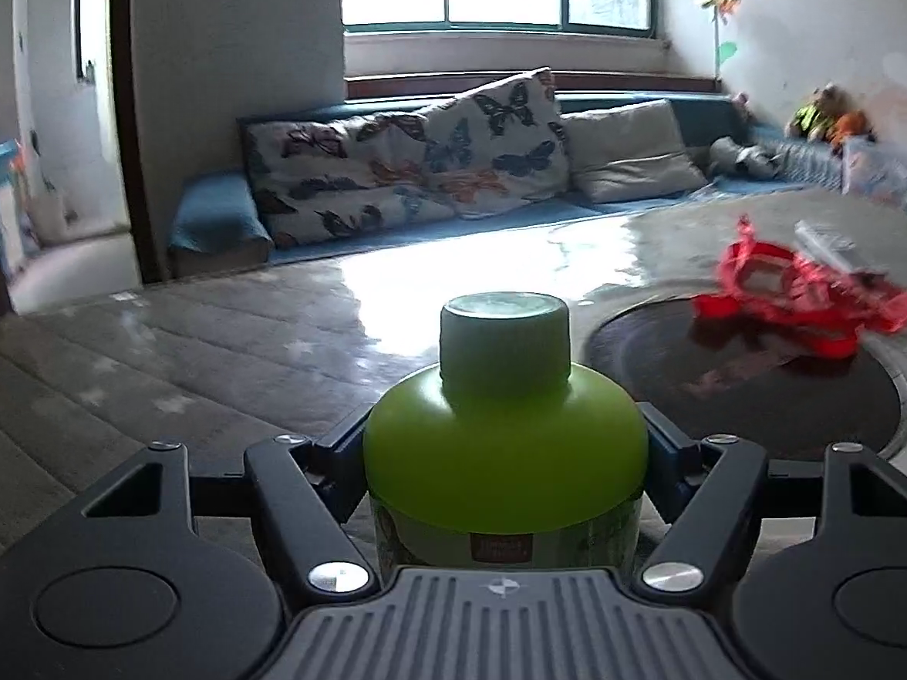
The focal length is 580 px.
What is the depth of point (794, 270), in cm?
49.5
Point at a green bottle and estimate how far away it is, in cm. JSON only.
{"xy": [505, 452], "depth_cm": 10.1}
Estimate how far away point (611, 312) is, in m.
0.45
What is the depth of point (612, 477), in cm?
10.5
